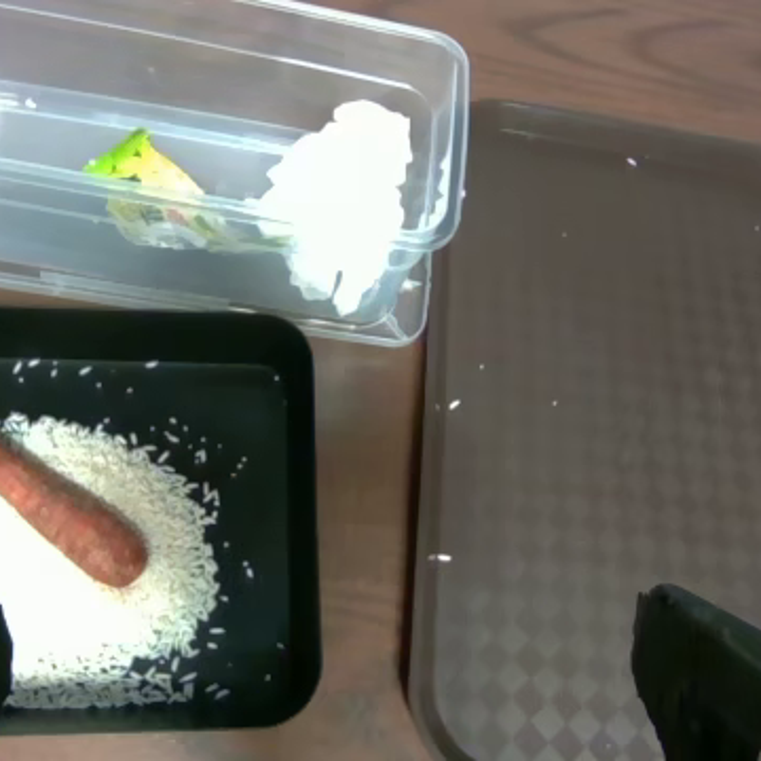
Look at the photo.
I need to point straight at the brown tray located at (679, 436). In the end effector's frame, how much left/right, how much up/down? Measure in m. 0.204 m right; 0.125 m down.
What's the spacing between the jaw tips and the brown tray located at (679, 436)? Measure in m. 0.354 m.
